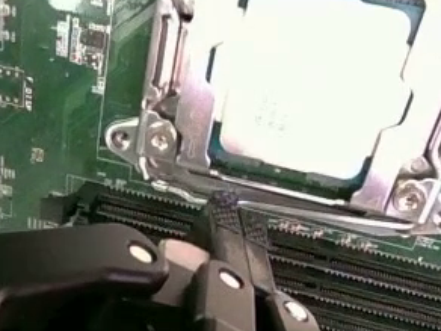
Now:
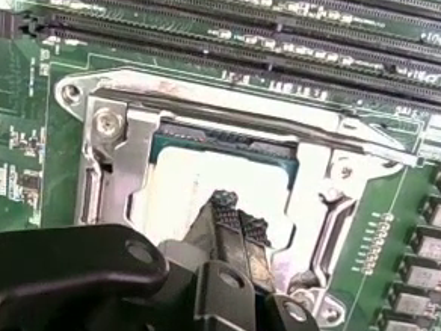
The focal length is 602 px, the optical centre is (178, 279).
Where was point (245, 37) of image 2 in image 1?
out of view
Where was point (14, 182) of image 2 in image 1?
[77, 39]
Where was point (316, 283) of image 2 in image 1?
[431, 174]
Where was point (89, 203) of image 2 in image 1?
[164, 61]
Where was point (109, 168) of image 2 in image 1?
[188, 18]
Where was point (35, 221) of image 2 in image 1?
[98, 90]
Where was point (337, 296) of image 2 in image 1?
out of view
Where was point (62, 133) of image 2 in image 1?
out of view
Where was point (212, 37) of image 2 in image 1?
out of view
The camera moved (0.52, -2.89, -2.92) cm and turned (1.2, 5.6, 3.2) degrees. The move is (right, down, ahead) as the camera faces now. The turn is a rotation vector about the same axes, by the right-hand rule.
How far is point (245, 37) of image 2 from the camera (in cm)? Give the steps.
In image 1: out of view, so can't triangulate
Depth by eye ~ 15.9 cm
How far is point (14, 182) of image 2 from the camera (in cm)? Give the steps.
In image 1: (77, 39)
Lens distortion: small
Without the rotation = (77, 39) rotated by (-1.2, -5.6, -3.2) degrees = (3, 56)
Shift in y = 56 - 182 = -126 px
Pixels from centre = 56 - 279 = -223 px
Depth = (focal length * move down - pixels from centre * move ahead) / shift = (602 * (-2.89) - (-223) * (-2.92)) / (-126) = (-1739.78 - 651.16) / (-126) = -2390.94 / (-126) = 19.0 cm
